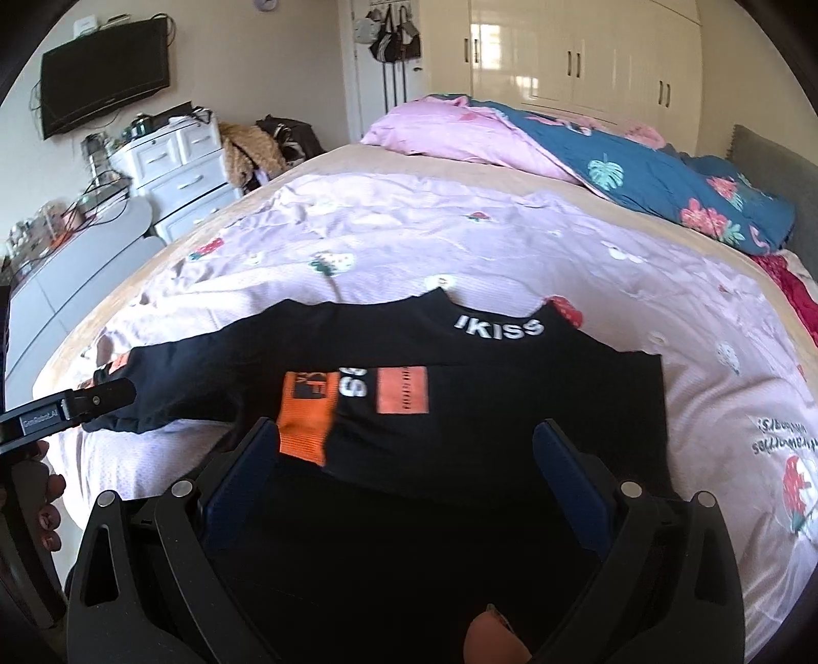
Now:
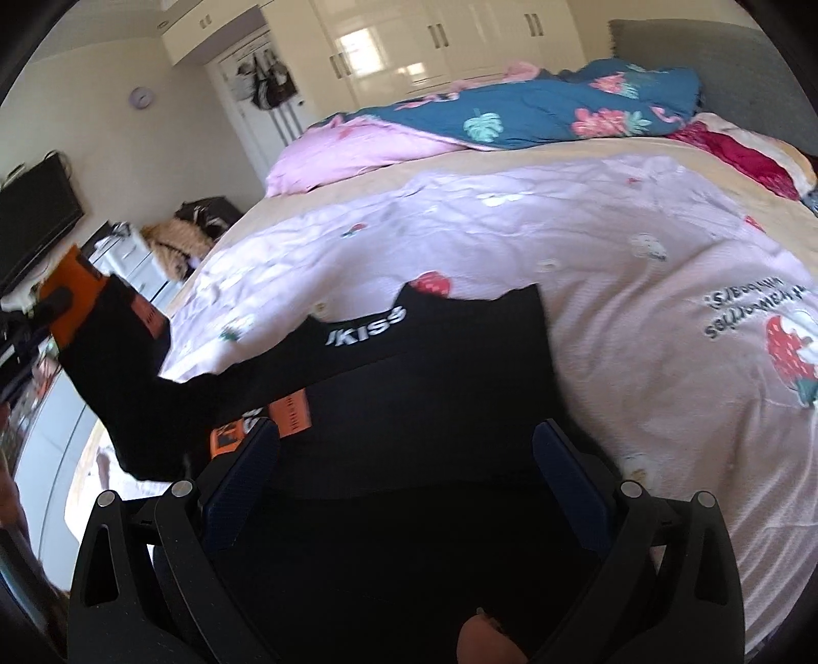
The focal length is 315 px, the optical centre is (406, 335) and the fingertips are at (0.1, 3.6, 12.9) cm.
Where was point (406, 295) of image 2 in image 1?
[545, 313]
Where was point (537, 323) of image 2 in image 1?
[658, 391]
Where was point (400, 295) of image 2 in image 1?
[540, 309]
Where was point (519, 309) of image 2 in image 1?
[643, 371]
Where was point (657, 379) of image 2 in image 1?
[719, 471]
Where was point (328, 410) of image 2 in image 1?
[446, 400]
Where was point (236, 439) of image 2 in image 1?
[323, 395]
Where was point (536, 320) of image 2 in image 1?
[657, 388]
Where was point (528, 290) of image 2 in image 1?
[654, 358]
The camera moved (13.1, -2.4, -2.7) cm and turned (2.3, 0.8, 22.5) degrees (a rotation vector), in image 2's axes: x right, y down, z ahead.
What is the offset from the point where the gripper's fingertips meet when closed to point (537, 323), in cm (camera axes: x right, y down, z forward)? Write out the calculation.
Same point in image 1: (658, 391)
Lens distortion: too large to triangulate
Depth ≈ 26.0 cm
Right of the camera ≈ 11.5 cm
Down from the camera ≈ -1.0 cm
From the fingertips = (right, down, depth) - fingertips = (11.5, -1.0, 26.0) - (0.1, 3.6, 12.9) = (11.4, -4.6, 13.1) cm
Between the fingers? no
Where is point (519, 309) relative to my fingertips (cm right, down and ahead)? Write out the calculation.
Same point in image 1: (643, 371)
Lens distortion: too large to triangulate
Depth ≈ 27.9 cm
Right of the camera ≈ 10.5 cm
Down from the camera ≈ -2.4 cm
From the fingertips = (right, down, depth) - fingertips = (10.5, -2.4, 27.9) - (0.1, 3.6, 12.9) = (10.4, -6.0, 15.0) cm
Between the fingers? no
